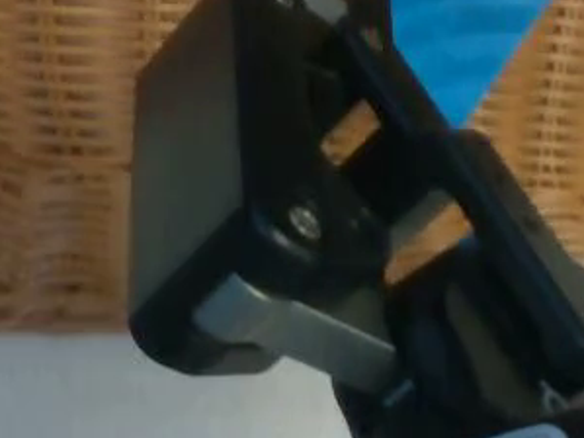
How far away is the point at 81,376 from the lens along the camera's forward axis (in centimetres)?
39.3

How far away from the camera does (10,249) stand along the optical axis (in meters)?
0.339

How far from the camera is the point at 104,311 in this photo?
32.4 cm

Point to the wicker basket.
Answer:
(34, 2)

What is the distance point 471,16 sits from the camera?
0.304m

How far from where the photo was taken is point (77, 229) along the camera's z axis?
0.347 m

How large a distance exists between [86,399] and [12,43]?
120 millimetres

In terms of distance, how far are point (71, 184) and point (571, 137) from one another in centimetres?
15.5

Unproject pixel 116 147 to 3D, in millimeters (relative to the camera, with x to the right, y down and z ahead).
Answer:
(-52, -21, 361)

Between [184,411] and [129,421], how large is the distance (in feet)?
0.060

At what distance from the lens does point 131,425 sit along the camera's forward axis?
1.316ft

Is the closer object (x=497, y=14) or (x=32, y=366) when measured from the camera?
(x=497, y=14)

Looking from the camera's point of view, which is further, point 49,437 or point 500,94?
point 49,437

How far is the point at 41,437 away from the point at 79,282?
0.091 metres

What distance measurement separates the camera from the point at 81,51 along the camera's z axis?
35.0cm

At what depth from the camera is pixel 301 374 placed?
40.3cm

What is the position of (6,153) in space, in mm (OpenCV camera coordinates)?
(-84, -19, 359)
